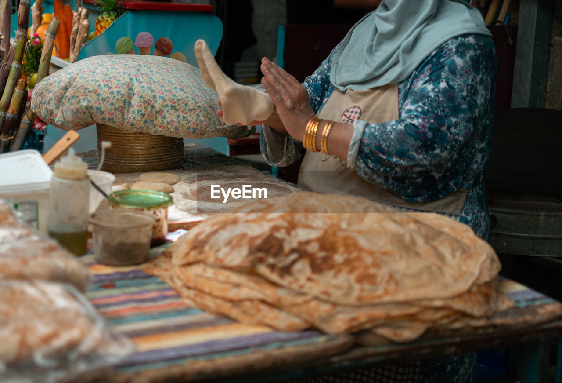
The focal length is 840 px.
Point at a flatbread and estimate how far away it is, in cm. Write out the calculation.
Location: (336, 268)
Opposite edges: (156, 260), (496, 279)
Apparent size = √((496 - 156)² + (279 - 260)²) = 341 px
Actual size ≈ 51.3 cm
Distance = focal length · actual size / apparent size = 840 · 51.3 / 341 = 126.4 cm
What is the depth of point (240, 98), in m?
1.76
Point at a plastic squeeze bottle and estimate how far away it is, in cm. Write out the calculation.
Location: (70, 203)
Opposite edges: (70, 148), (71, 252)
Apparent size = √((71 - 70)² + (252 - 148)²) = 104 px
Actual size ≈ 16.9 cm
Distance = focal length · actual size / apparent size = 840 · 16.9 / 104 = 136.5 cm
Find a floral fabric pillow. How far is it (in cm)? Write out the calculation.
Location: (132, 96)
Opposite edges: (35, 88), (252, 129)
Apparent size = √((252 - 35)² + (129 - 88)²) = 221 px
Actual size ≈ 50.7 cm
Distance = focal length · actual size / apparent size = 840 · 50.7 / 221 = 192.7 cm
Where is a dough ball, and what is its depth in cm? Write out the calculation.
Location: (160, 178)
Opposite edges: (138, 176), (181, 178)
Apparent size = √((181 - 138)² + (178 - 176)²) = 43 px
Actual size ≈ 9.6 cm
Distance = focal length · actual size / apparent size = 840 · 9.6 / 43 = 187.5 cm
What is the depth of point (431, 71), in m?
1.61
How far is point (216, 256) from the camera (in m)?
1.29
